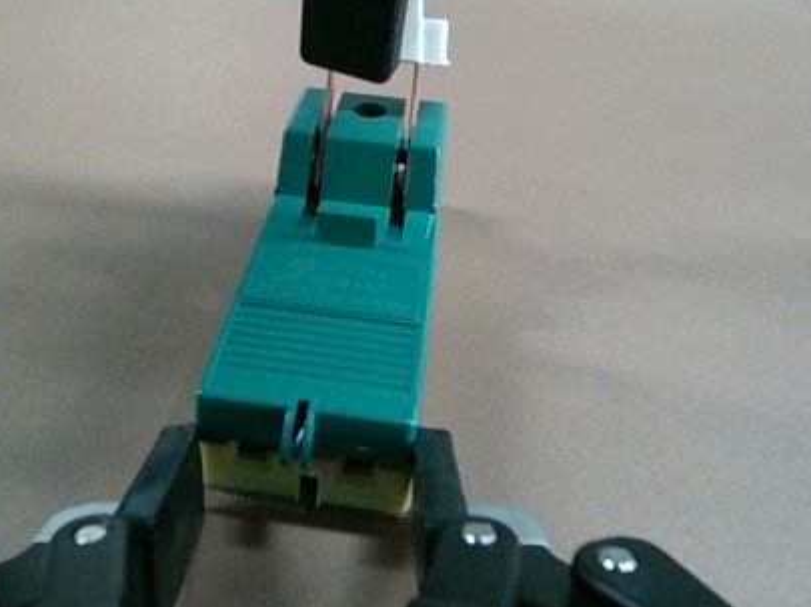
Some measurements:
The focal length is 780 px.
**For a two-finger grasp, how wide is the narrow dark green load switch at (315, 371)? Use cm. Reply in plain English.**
I'd say 4.1 cm.

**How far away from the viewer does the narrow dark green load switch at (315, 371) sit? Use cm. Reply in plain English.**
Close to 15.3 cm.

